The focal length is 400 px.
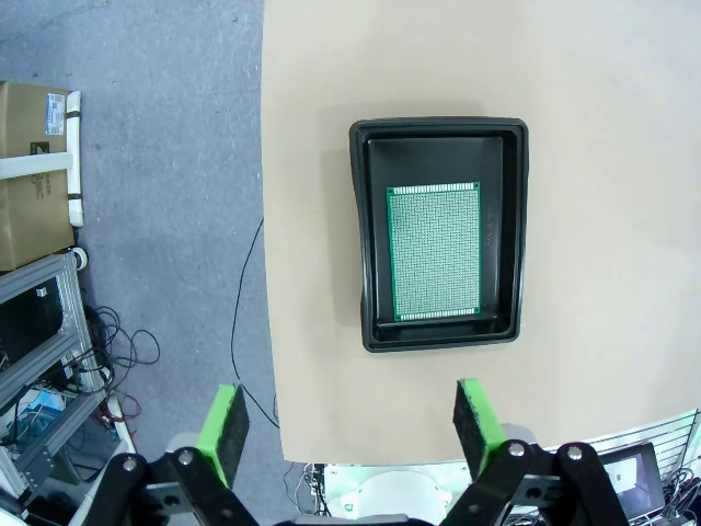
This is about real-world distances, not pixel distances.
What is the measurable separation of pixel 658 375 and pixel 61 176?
1651 mm

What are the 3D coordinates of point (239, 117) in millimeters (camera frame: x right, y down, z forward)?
(-348, -466, 1128)

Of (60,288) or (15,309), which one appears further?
(60,288)

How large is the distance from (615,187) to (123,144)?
4.484 ft

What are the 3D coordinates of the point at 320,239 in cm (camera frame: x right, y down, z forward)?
(-2.7, -2.4, 33.4)

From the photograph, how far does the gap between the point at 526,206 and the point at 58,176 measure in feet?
4.696

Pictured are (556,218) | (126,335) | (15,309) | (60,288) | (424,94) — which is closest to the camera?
(424,94)

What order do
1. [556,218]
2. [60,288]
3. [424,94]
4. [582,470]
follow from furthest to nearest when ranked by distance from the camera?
[60,288], [556,218], [424,94], [582,470]

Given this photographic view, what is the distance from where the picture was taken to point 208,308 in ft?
4.301

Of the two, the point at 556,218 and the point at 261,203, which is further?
the point at 261,203

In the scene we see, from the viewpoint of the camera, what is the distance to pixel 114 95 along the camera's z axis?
42.94 inches

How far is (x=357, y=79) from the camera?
0.970ft

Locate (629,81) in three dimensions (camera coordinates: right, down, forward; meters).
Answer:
(0.272, -0.183, 0.286)

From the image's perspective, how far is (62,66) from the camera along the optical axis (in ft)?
3.416

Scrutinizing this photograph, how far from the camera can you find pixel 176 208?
1.209 m

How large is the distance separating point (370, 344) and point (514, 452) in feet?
0.783

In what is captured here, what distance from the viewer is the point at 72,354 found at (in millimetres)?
1161

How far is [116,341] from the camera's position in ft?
4.463

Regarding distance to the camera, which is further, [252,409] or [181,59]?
[252,409]

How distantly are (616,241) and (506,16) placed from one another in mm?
238

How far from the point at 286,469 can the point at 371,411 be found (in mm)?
1384

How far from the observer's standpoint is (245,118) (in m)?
1.130

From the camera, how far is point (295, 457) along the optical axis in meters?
0.402
